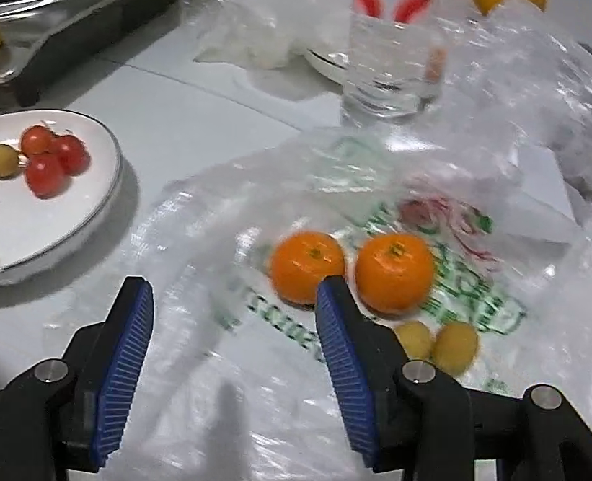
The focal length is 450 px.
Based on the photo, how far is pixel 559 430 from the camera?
0.065m

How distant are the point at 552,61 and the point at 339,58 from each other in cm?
20.8

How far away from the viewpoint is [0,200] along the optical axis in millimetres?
262

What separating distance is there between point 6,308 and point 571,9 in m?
0.718

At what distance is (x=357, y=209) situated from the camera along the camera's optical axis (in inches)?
10.15

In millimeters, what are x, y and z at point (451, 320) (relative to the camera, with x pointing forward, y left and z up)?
(238, -88, -47)

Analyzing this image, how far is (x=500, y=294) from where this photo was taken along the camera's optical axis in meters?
0.249

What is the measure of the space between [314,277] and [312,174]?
59 mm

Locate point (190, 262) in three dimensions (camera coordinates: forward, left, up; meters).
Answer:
(0.215, 0.052, -0.011)

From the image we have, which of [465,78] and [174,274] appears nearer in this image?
[174,274]

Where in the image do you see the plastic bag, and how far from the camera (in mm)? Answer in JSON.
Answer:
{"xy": [492, 288], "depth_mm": 248}

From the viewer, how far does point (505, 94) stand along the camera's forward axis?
0.228m

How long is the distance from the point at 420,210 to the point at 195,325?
0.143 meters

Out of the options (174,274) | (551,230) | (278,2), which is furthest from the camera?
(278,2)

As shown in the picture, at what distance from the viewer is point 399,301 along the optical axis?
8.85 inches

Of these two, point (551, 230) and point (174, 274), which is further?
point (551, 230)

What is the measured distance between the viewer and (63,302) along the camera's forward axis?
22.3cm

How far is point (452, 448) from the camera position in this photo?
2.54 inches
